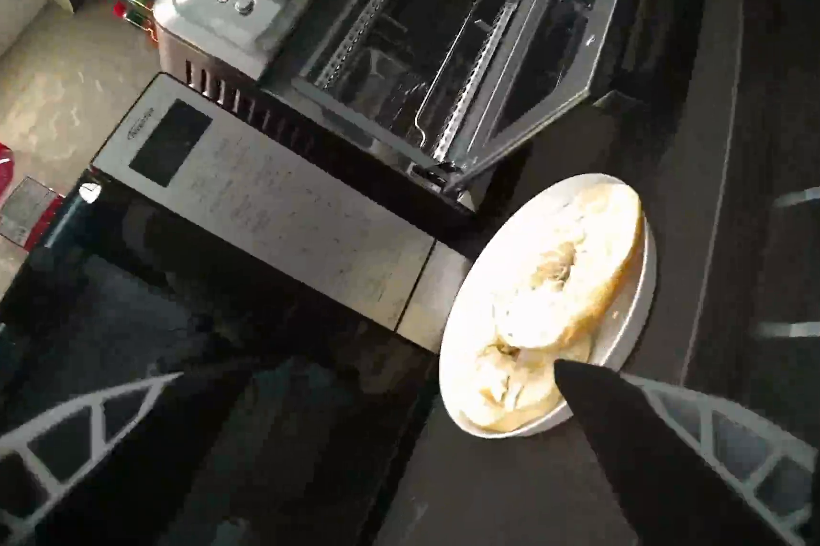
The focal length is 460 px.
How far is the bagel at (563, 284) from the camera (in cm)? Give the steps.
Actual size ≈ 10.5 cm
Edge pixels: (520, 349), (629, 187)
Apparent size = √((629 − 520)² + (349 − 187)²) = 195 px
Distance = focal length × actual size ÷ apparent size = 460 × 10.5 ÷ 195 = 24.8 cm
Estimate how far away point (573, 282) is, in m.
0.237
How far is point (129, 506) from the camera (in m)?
0.069
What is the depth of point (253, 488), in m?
0.303
